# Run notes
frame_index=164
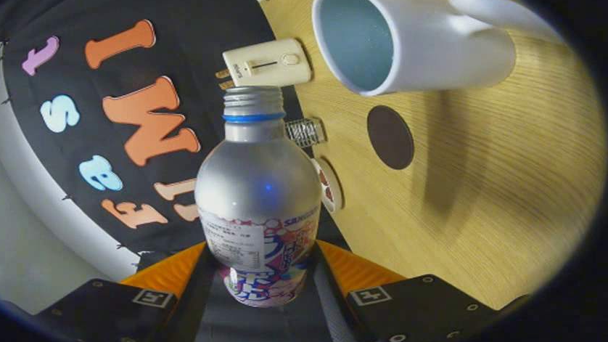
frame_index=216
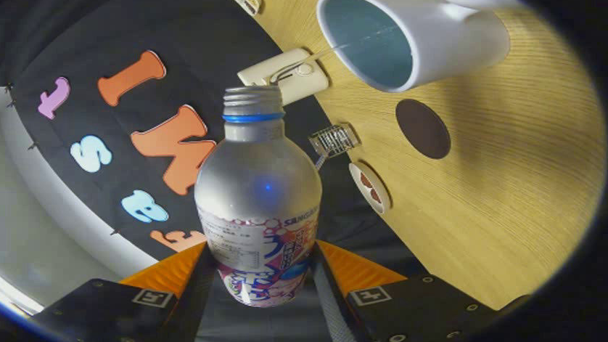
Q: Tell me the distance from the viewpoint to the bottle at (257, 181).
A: Around 95 millimetres
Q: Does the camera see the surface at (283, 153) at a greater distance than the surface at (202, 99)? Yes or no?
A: No
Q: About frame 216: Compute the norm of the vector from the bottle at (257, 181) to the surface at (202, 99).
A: Around 697 millimetres
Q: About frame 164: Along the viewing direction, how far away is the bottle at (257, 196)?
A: Around 94 millimetres
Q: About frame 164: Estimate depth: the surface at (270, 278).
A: Around 116 millimetres
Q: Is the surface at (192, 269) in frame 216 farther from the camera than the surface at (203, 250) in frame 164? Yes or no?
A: No
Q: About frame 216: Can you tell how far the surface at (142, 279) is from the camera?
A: Around 80 millimetres
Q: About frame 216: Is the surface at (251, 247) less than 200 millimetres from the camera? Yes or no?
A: Yes
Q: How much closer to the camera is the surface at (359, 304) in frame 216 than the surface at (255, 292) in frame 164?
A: 49 millimetres
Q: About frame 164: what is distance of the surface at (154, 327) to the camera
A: Around 47 millimetres
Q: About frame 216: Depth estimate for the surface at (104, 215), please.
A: Around 799 millimetres
